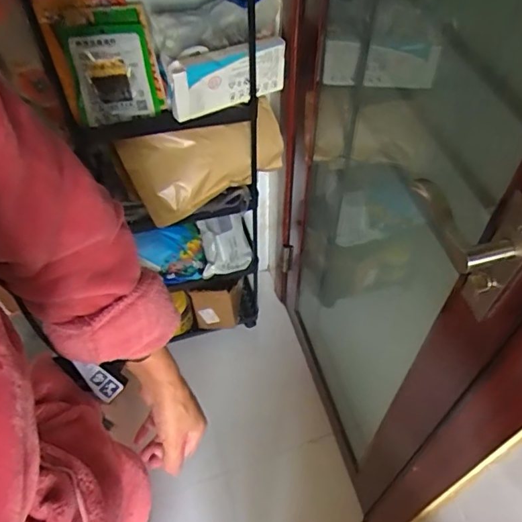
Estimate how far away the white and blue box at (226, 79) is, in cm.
84.7
